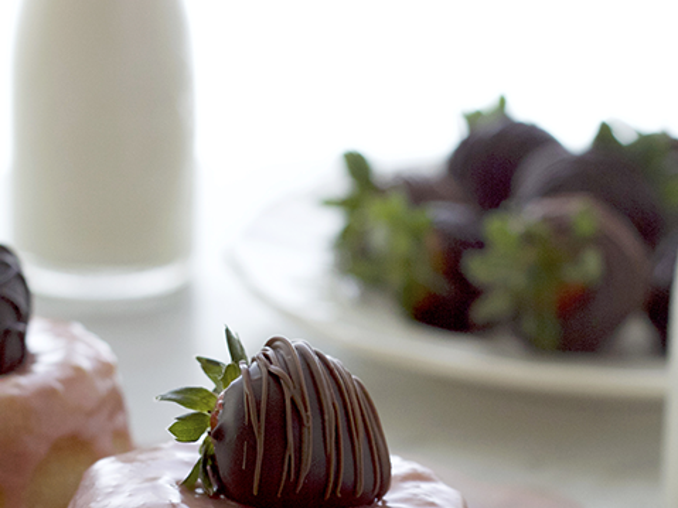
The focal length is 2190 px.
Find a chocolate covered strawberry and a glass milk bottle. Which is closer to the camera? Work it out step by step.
Chocolate covered strawberry: pixel (283, 432), depth ≈ 42.8 cm
Glass milk bottle: pixel (101, 99), depth ≈ 64.8 cm
Depths: 42.8 < 64.8
Closer to the camera: chocolate covered strawberry
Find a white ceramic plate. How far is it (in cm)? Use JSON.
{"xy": [404, 343], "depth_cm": 60.3}
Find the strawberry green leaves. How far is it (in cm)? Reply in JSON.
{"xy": [204, 411], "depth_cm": 44.9}
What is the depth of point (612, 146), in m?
0.646
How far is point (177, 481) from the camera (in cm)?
44.6
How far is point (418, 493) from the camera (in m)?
0.452
